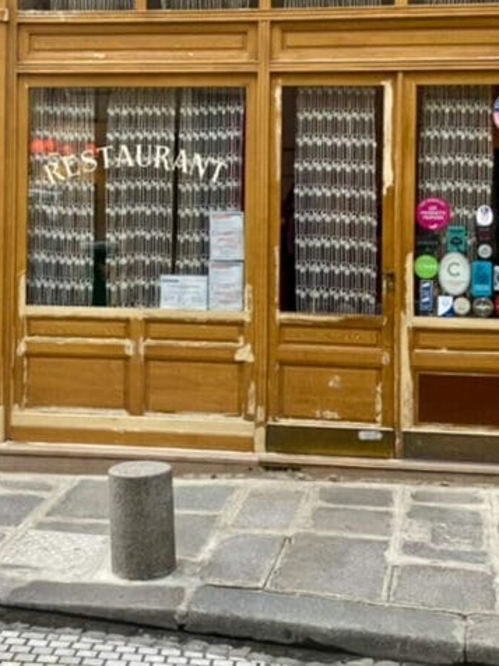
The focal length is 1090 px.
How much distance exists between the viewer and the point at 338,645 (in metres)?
5.09

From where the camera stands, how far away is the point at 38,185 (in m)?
7.68

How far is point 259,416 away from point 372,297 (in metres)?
1.11

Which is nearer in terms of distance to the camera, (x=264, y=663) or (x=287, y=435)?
(x=264, y=663)

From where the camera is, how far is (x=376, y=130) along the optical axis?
292 inches

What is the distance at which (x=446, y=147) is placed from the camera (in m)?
7.40

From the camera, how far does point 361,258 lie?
7.50 m

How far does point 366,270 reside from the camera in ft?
24.6

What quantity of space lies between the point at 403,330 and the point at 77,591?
3.03 meters

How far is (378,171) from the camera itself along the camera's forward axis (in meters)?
7.44

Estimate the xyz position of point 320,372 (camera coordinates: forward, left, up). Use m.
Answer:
(7.56, -0.48, -0.26)

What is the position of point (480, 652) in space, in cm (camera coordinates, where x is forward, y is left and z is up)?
(497, -97, -134)

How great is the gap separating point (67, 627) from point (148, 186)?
11.1 feet

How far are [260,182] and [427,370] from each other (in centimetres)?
167

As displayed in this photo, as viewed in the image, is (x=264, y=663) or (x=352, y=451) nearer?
(x=264, y=663)

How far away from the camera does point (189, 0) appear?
293 inches

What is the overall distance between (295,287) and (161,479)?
2365 mm

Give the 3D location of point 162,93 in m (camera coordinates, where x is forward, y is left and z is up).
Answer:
(7.54, 0.60, 1.68)

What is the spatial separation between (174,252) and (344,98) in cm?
159

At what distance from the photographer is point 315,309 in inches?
298
